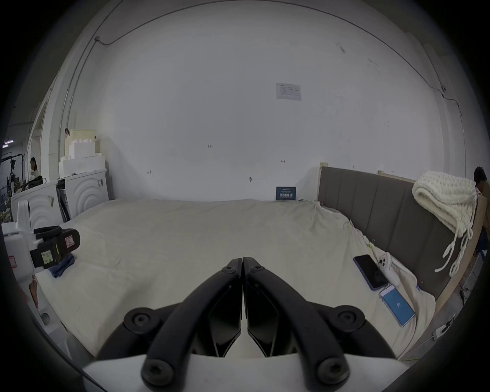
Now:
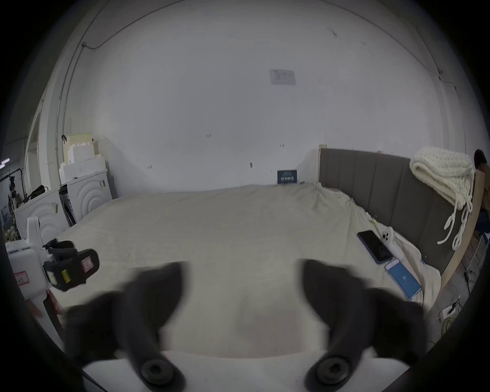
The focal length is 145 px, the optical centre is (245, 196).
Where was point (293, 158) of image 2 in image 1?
[293, 175]
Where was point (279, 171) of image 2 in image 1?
[278, 187]
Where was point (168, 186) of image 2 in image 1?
[165, 193]
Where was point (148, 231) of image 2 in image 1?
[140, 239]
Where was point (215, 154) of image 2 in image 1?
[215, 165]
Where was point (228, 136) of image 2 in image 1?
[229, 148]
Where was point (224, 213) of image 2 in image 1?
[219, 228]
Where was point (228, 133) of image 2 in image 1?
[229, 145]
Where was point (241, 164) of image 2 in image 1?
[240, 177]
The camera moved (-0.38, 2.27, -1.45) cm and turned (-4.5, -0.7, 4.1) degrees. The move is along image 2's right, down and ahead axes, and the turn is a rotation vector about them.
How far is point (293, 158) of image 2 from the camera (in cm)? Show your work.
Match in image 1: (293, 175)
Lens distortion: small
Corrected for the turn = (293, 175) rotated by (4.5, 0.7, -4.1) degrees = (294, 160)
Shift in y = 160 − 158 = 2 px, too small to triangulate
Estimated depth ≈ 117.0 cm
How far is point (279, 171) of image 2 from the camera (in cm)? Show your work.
Match in image 1: (278, 187)
Lens distortion: small
Corrected for the turn = (278, 187) rotated by (4.5, 0.7, -4.1) degrees = (279, 173)
Shift in y = 173 − 171 = 2 px, too small to triangulate
Estimated depth ≈ 121.1 cm
